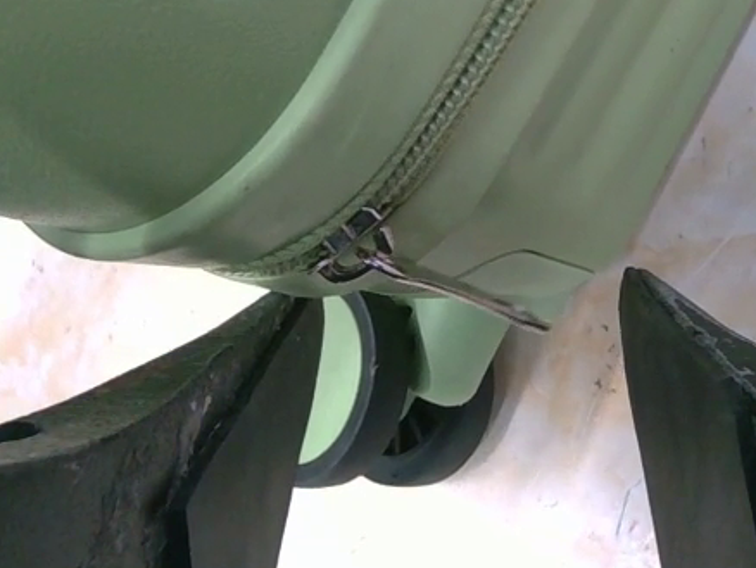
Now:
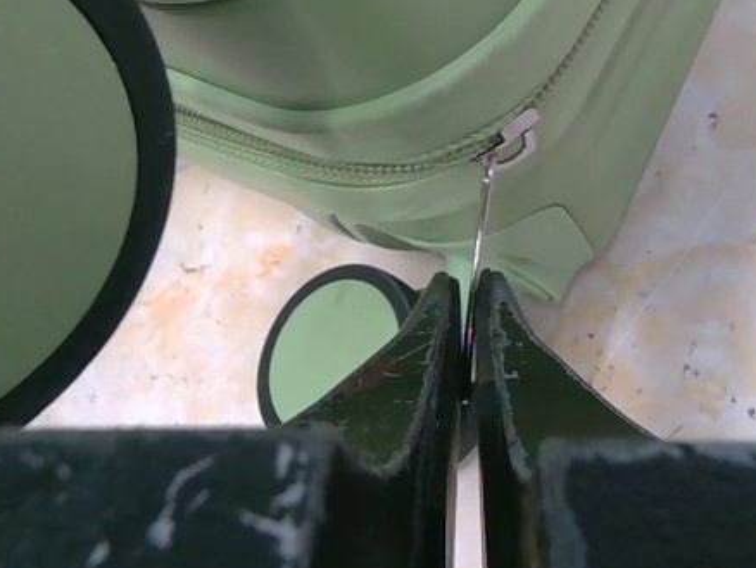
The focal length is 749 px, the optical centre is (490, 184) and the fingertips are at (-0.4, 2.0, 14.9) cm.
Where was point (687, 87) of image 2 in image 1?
[750, 34]
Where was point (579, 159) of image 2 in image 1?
[536, 197]
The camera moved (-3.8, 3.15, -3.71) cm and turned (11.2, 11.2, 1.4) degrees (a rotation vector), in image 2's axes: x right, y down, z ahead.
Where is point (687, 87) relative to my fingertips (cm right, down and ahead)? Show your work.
In image 1: (750, 34)
Lens distortion: small
Without the rotation = (750, 34) rotated by (-11.2, -11.2, -1.4) degrees = (589, 182)
Shift in x = 589 - 687 = -98 px
Pixels from centre = 589 - 490 = 99 px
Depth = (focal length * move right - pixels from centre * move ahead) / shift = (749 * (-3.8) - 99 * (-3.71)) / (-98) = (-2846.2 - (-367.29)) / (-98) = -2478.91 / (-98) = 25.3 cm
Right of the camera = (x - centre x) * depth / focal length = (687 - 490) * 25.3 / 749 = 6.7 cm
Down from the camera = (y - centre y) * depth / focal length = (87 - 184) * 25.3 / 749 = -3.3 cm
From the fingertips = (right, down, depth) - fingertips = (6.7, -3.3, 25.3) - (-0.4, 2.0, 14.9) = (7.1, -5.3, 10.4) cm
Between the fingers? no
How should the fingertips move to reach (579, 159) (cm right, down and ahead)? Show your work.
In image 1: (536, 197)
Lens distortion: small
Without the rotation = (536, 197) rotated by (-11.2, -11.2, -1.4) degrees = (390, 348)
Shift in x = 390 - 579 = -189 px
Pixels from centre = 390 - 490 = -100 px
Depth = (focal length * move right - pixels from centre * move ahead) / shift = (749 * (-3.8) - (-100) * (-3.71)) / (-189) = (-2846.2 - 371) / (-189) = -3217.2 / (-189) = 17.0 cm
Right of the camera = (x - centre x) * depth / focal length = (579 - 490) * 17.0 / 749 = 2.0 cm
Down from the camera = (y - centre y) * depth / focal length = (159 - 184) * 17.0 / 749 = -0.6 cm
From the fingertips = (right, down, depth) - fingertips = (2.0, -0.6, 17.0) - (-0.4, 2.0, 14.9) = (2.4, -2.6, 2.1) cm
Between the fingers? no
